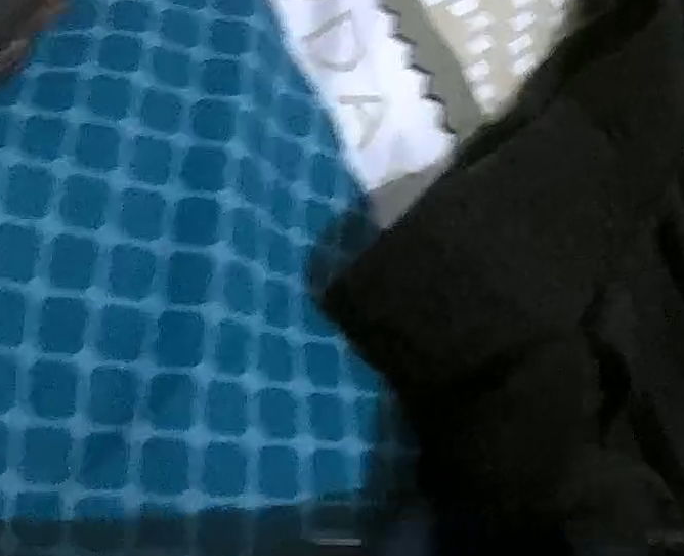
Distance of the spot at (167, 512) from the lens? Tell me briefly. 0.125 m or so.
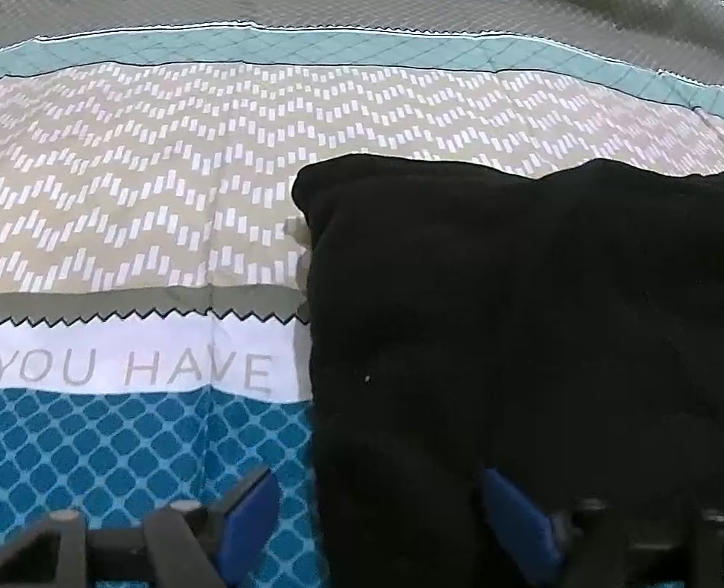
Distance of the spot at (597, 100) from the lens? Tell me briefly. 0.439 m or so.
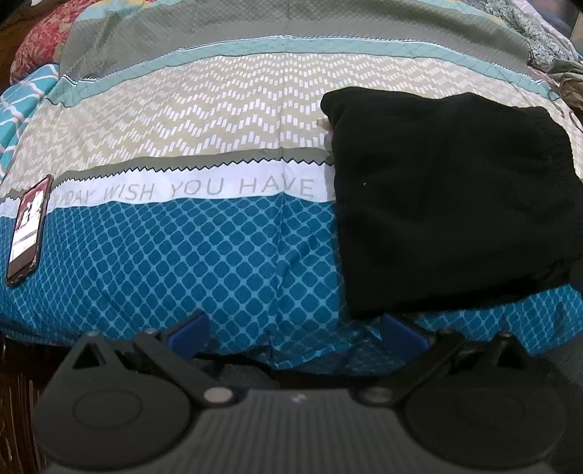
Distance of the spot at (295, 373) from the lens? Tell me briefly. 0.189 m or so.
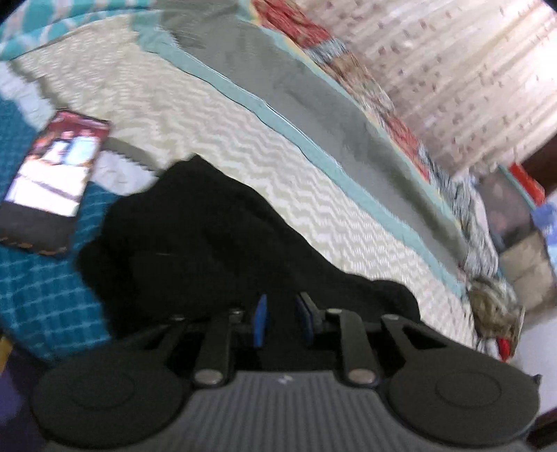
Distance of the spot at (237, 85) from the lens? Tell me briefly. 0.461 m or so.
